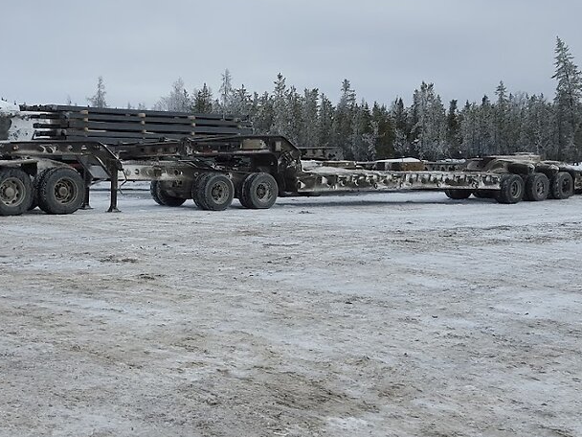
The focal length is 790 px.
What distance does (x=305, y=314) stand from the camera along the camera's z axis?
257 inches

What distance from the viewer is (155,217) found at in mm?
15421

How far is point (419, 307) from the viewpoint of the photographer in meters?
7.03

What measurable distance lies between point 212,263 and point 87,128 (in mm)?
17838

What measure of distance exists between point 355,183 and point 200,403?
51.3ft

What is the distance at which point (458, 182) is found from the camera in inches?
844

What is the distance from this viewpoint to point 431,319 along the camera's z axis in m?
6.55

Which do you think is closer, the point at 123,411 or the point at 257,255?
the point at 123,411

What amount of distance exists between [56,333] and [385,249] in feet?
19.9

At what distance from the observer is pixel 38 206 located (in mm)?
15685

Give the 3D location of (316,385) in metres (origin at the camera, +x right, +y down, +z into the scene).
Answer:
(0.14, 0.96, 4.66)

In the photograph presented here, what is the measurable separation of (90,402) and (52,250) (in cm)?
621

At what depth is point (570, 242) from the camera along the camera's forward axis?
40.8 feet

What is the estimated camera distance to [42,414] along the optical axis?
3.90 metres

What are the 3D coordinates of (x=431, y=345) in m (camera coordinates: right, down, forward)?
(0.95, 0.88, 5.72)

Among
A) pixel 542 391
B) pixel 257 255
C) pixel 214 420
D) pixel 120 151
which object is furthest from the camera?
pixel 120 151

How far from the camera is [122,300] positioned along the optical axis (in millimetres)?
6832

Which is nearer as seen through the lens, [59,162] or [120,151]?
[59,162]

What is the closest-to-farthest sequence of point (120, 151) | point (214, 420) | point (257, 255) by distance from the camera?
point (214, 420)
point (257, 255)
point (120, 151)

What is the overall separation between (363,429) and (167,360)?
1.50m

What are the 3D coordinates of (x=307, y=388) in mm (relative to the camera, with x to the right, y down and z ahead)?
(87, 967, 4598)

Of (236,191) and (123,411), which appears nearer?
(123,411)

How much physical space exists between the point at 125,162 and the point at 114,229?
16.0 feet
